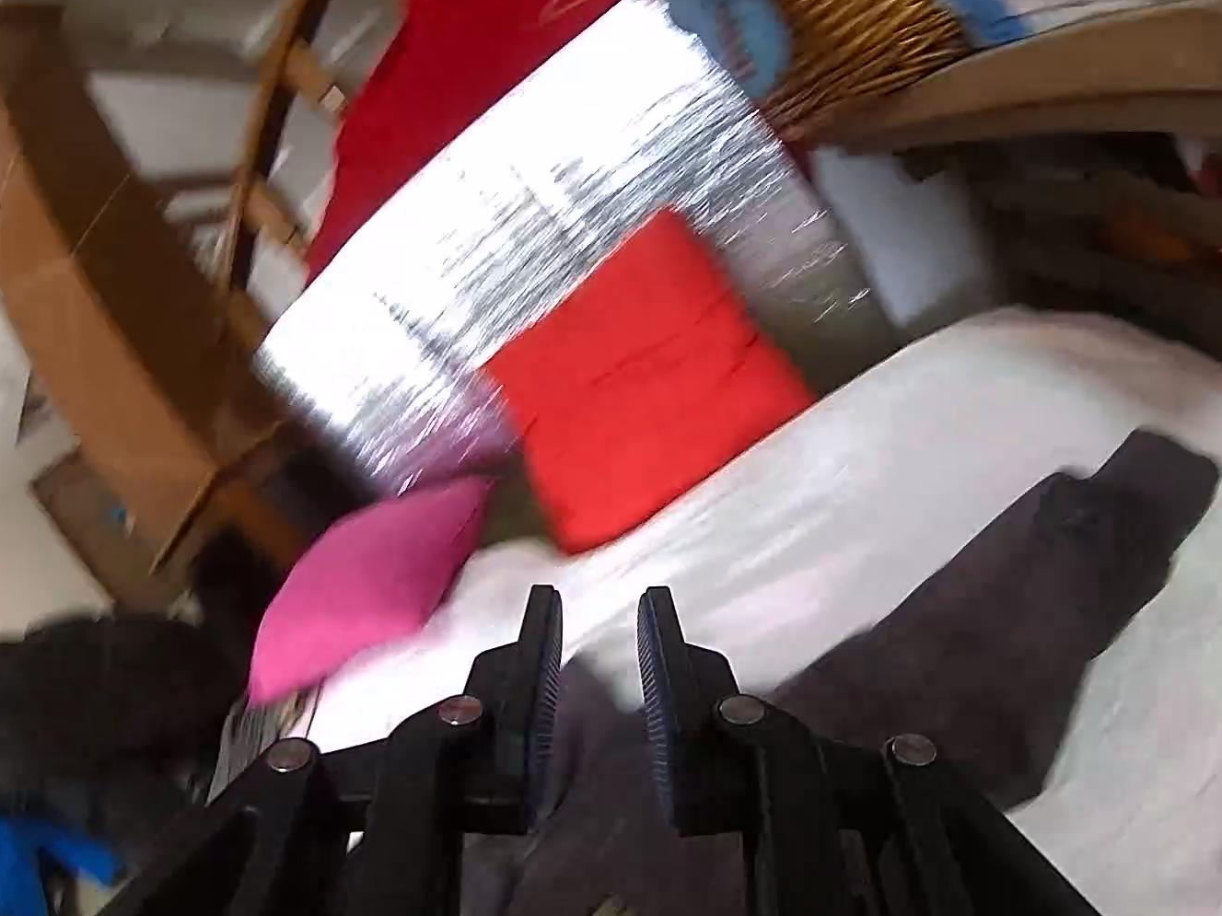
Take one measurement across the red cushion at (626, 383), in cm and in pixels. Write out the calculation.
Actual size ≈ 40.6 cm
Opposite edges: (525, 454), (741, 304)
Size in the image = √((741 − 525)² + (454 − 304)²) = 263 px
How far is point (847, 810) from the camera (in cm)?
6.5
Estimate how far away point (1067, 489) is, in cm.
24.8
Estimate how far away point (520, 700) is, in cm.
8.7
